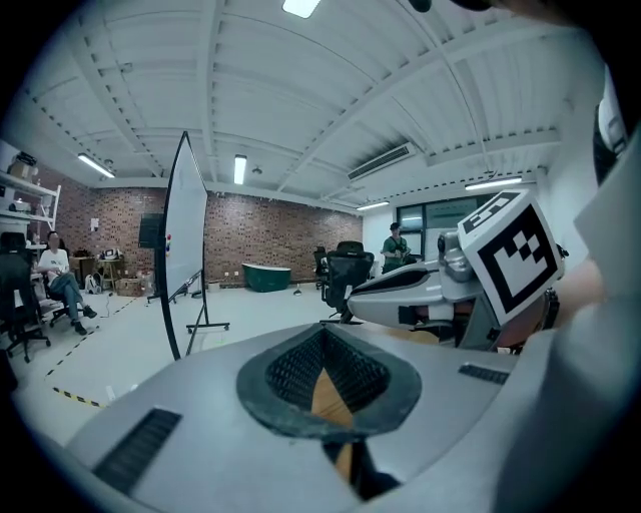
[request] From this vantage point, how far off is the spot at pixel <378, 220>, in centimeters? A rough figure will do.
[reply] 532
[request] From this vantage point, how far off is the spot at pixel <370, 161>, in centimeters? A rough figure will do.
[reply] 248
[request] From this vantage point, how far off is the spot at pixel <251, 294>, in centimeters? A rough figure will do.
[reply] 328
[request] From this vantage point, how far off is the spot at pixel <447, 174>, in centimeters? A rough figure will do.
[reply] 274
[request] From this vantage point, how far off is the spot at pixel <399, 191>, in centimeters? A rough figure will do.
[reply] 420
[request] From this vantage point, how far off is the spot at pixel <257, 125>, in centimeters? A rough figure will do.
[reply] 178
